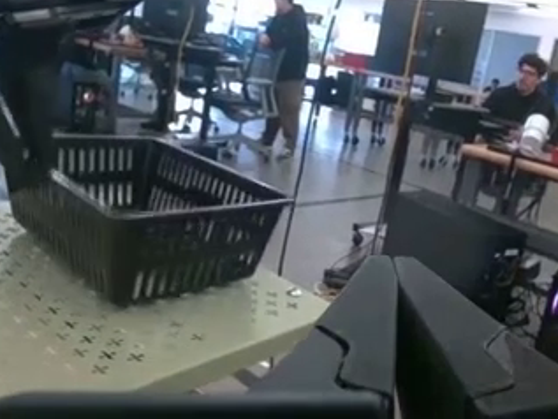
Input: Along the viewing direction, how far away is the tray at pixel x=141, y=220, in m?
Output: 0.257 metres
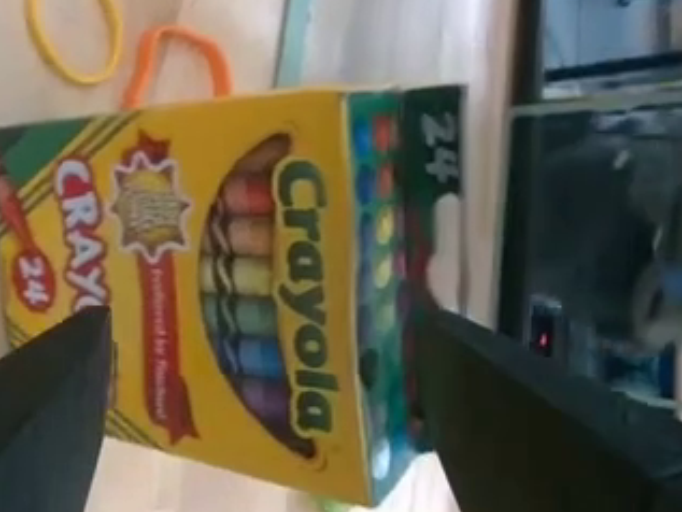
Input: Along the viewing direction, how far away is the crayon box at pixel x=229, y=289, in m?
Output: 0.124 metres
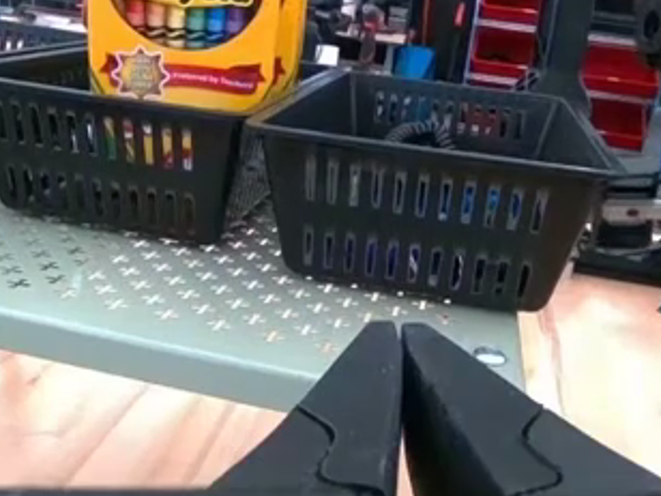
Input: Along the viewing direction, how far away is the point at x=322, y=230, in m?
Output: 0.219 metres
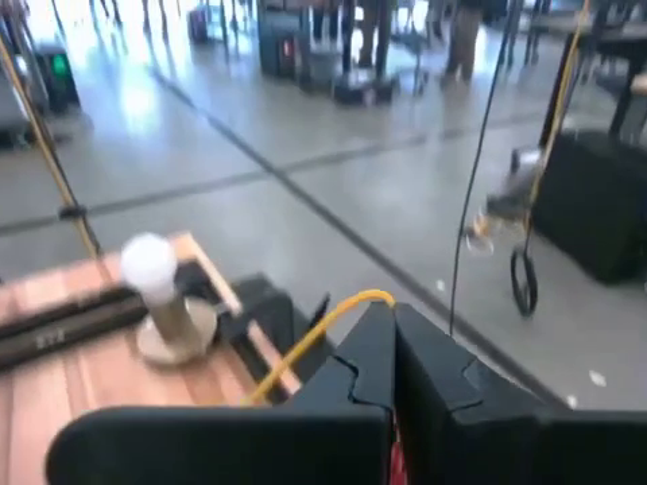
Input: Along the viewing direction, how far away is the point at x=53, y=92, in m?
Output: 3.839 metres
